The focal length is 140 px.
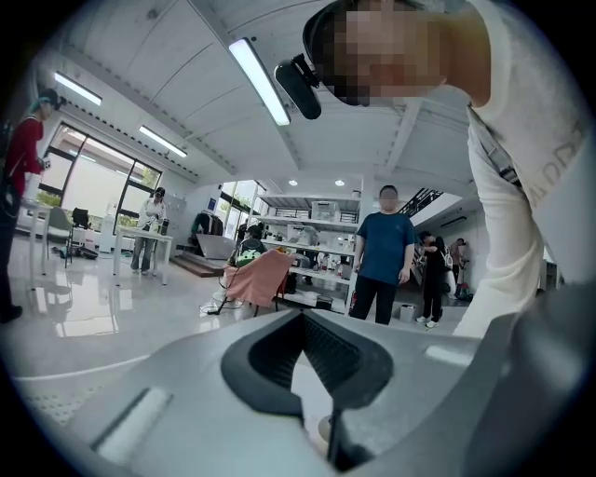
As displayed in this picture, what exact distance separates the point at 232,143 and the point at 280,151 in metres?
1.05

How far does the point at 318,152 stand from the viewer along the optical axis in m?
2.50

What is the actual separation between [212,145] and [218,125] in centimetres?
73.9

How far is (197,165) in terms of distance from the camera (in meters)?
3.31

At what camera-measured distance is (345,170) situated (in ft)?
8.67

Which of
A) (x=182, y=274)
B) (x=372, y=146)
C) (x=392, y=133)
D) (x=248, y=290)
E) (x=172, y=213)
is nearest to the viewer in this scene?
(x=248, y=290)

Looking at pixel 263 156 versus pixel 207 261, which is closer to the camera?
pixel 263 156

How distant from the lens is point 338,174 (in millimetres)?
2736

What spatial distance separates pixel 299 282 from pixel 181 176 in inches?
190.31

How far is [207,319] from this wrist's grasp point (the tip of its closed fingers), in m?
1.73

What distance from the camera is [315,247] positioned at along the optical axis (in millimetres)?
2091

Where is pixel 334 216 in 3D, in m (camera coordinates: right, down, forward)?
(0.534, -0.353, 2.108)

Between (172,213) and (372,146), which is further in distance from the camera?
(172,213)

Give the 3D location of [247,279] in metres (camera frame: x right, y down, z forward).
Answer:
(-0.536, 0.411, 1.342)

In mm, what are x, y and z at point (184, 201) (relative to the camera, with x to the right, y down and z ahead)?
(-3536, -1161, 3518)

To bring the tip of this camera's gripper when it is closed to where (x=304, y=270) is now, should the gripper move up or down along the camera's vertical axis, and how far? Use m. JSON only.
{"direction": "down", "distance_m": 0.427}

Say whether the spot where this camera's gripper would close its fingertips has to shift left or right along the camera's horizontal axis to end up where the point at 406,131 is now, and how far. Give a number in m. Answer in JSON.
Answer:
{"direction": "right", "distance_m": 1.473}

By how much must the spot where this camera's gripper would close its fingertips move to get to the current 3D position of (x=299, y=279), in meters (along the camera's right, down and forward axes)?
(-0.024, 0.867, 2.995)

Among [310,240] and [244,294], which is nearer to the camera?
[244,294]

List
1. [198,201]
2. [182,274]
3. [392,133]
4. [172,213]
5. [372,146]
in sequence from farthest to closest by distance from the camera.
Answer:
1. [198,201]
2. [172,213]
3. [182,274]
4. [372,146]
5. [392,133]

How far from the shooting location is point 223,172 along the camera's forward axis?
11.961 ft

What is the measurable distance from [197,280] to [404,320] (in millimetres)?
3941

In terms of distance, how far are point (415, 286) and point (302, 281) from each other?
3.88 meters

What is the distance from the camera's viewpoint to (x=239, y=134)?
7.157 ft

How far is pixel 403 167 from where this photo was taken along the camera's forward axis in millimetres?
2272

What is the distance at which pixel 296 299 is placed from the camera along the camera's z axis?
2148mm

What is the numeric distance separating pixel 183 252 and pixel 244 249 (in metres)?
3.96
